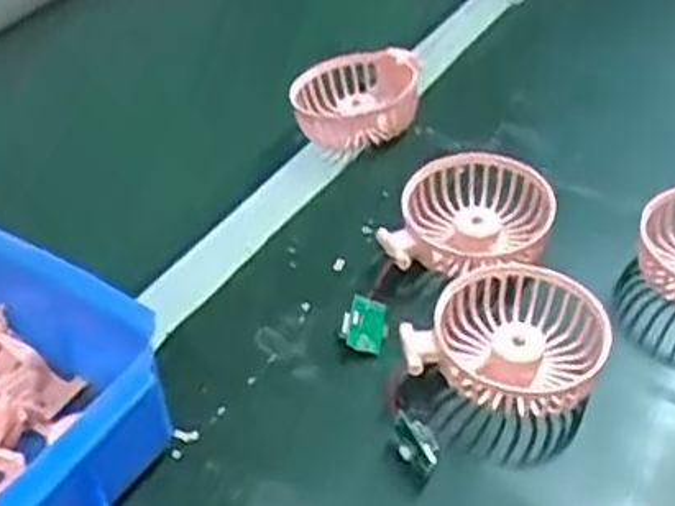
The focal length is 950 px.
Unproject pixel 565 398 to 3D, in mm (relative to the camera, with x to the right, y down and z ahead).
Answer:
(117, 75, 489)

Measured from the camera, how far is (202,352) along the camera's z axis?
0.51m

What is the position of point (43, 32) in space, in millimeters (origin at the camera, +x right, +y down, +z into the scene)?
(-359, -270, 1171)

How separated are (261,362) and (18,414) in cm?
12.8

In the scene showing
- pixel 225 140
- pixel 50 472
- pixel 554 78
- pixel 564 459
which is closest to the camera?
pixel 50 472

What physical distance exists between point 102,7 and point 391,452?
0.81m

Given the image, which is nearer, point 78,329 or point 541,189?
point 78,329

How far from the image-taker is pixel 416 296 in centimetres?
54.6

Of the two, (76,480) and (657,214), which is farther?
(657,214)

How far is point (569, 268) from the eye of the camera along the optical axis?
0.67 meters

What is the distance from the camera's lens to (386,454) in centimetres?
48.0

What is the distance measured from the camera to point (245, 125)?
112.9cm

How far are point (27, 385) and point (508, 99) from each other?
2.068 ft

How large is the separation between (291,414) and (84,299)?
121 mm

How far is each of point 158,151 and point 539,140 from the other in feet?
1.63

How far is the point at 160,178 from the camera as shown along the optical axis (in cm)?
127.2

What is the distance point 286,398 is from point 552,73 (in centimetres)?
52.2

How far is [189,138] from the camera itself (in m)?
1.19

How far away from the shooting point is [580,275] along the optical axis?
668 mm

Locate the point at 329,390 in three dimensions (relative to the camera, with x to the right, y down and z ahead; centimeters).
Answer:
(-0.4, 7.3, 51.1)

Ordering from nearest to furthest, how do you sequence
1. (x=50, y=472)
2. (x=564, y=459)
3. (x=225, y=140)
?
(x=50, y=472) < (x=564, y=459) < (x=225, y=140)

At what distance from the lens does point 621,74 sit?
32.12 inches

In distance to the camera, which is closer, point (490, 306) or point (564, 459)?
point (564, 459)
